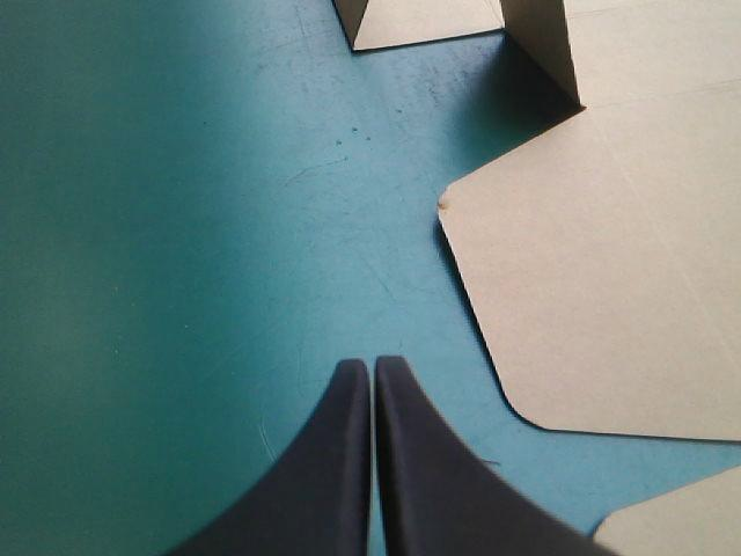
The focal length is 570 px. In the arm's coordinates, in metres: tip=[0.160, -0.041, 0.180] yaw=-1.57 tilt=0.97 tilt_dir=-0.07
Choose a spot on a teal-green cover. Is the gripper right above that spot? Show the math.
Teal-green cover: pixel (174, 232)
Where the gripper would land: (344, 512)
Error right in the picture ≈ -0.085 m
Error up in the picture ≈ 0.132 m
Picture right, in the arm's axes = (cos(yaw), sin(yaw)) = (cos(-1.57), sin(-1.57)) = (0.001, -1.000)
Picture up, in the arm's axes = (-sin(yaw), cos(yaw)) = (1.000, 0.001)
Move = error right × picture right + error up × picture up = -0.085 × (0.001, -1.000) + 0.132 × (1.000, 0.001) = (0.132, 0.085) m
Target = tip + move = (0.160, -0.041) + (0.132, 0.085) = (0.292, 0.044) m
Length of the move = √(0.132² + 0.085²) = 0.157 m
Lined up (within 0.02 m)? 0.157 ≥ 0.02, so no
